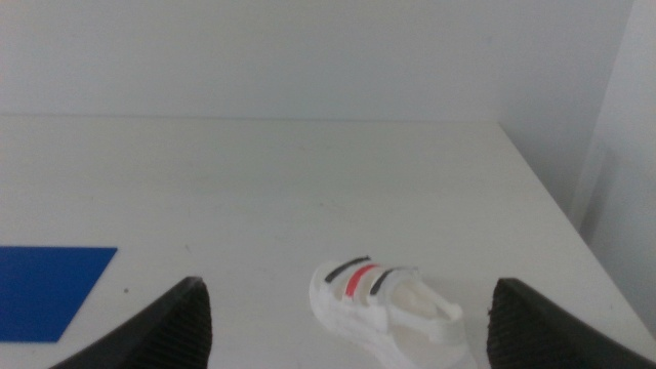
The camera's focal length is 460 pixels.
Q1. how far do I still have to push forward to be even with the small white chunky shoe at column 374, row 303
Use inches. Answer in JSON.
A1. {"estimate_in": 5.1}

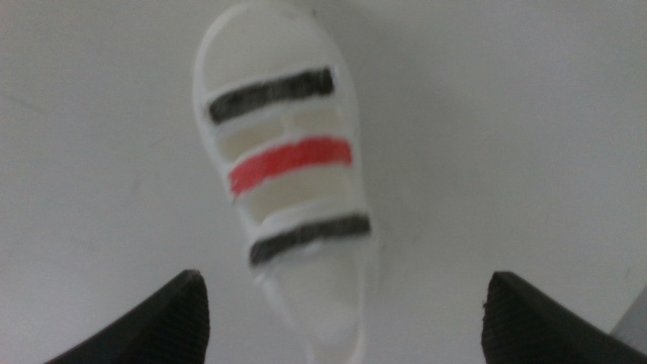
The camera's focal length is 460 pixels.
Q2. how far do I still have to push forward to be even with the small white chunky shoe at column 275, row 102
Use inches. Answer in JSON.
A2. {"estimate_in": 1.3}

